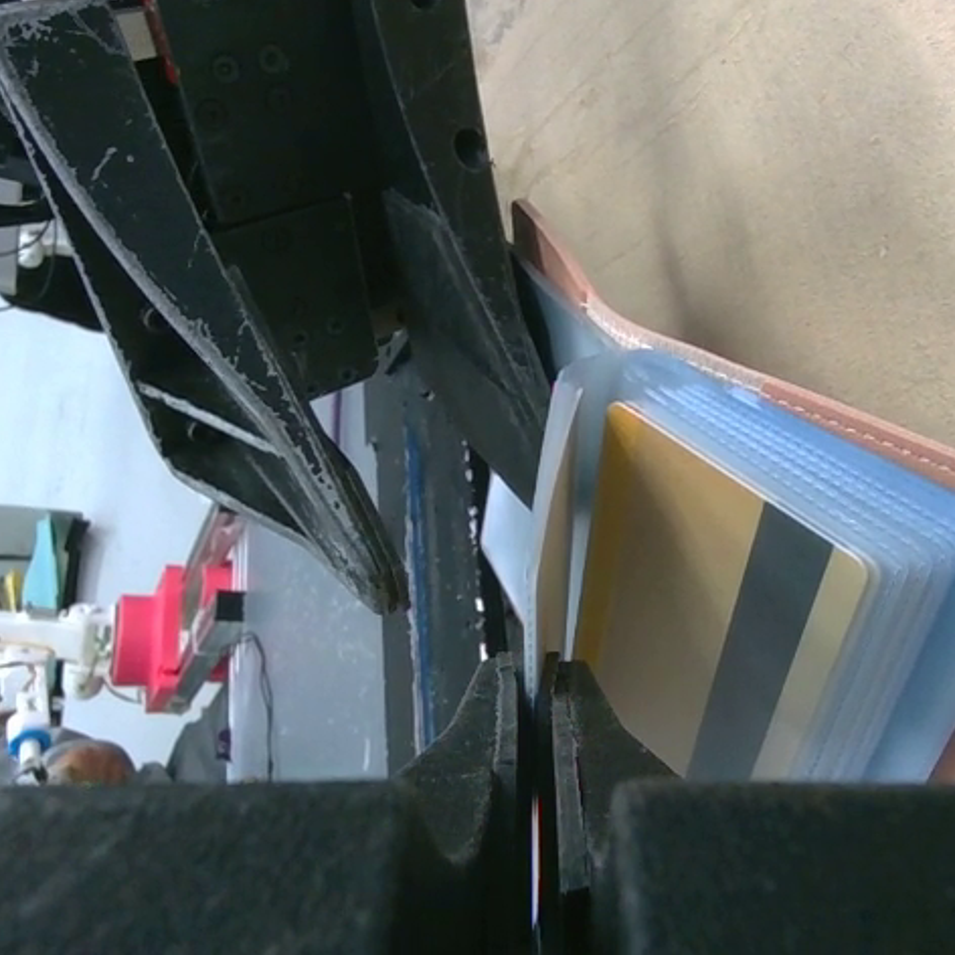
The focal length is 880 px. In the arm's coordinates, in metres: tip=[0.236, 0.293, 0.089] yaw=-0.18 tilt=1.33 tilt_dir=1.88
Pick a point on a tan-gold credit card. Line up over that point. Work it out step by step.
Tan-gold credit card: pixel (721, 612)
Going straight down, the gripper lands at: (641, 699)
Gap right in the picture ~ 0.024 m
Gap up in the picture ~ 0.012 m
Picture right, in the arm's axes = (cos(yaw), sin(yaw)) = (cos(-0.18), sin(-0.18)) = (0.984, -0.179)
Picture up, in the arm's axes = (-sin(yaw), cos(yaw)) = (0.179, 0.984)
Move = gap right * picture right + gap up * picture up = 0.024 * (0.984, -0.179) + 0.012 * (0.179, 0.984) = (0.026, 0.008) m
Goal = tip + move = (0.236, 0.293) + (0.026, 0.008) = (0.262, 0.301) m
Length of the move = sqrt(0.026**2 + 0.008**2) = 0.027 m
Lined up already (within 0.02 m)? 0.027 >= 0.02, so no
